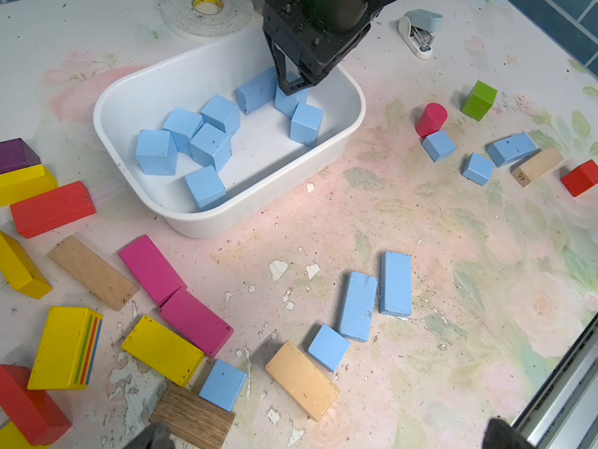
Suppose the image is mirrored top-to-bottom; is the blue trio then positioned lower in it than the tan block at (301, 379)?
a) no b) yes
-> b
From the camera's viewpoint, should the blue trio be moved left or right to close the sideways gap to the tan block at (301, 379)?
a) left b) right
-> a
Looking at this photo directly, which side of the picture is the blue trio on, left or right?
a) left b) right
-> b
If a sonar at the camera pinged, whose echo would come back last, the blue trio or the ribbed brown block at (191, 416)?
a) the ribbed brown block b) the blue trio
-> b
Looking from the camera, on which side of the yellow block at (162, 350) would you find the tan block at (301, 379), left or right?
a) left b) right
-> b
